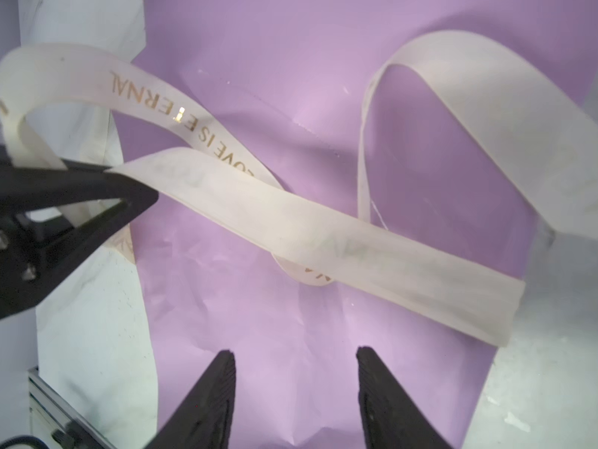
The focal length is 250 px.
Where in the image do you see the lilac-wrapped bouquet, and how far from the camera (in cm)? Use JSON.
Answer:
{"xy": [288, 155], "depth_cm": 13.6}

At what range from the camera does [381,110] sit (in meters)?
0.12

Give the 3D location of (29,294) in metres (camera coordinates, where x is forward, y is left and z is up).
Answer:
(0.114, 0.124, -0.030)

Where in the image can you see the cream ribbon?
(326, 233)

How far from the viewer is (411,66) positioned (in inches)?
4.19

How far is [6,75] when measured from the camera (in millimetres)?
87

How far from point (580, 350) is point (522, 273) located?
36 mm

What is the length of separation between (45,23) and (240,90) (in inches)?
20.21

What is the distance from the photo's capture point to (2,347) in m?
0.48

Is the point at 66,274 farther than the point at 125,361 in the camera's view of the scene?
No

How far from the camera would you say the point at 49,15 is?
0.38 m

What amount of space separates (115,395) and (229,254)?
317 mm

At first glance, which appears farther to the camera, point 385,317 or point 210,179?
point 385,317

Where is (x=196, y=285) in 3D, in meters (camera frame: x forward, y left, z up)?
(0.169, 0.069, -0.038)

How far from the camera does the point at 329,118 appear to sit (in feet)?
0.41

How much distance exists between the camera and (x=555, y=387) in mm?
118

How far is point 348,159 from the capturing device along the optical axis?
4.93 inches

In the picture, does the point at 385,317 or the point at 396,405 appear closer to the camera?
the point at 396,405

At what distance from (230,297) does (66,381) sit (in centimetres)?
46.0
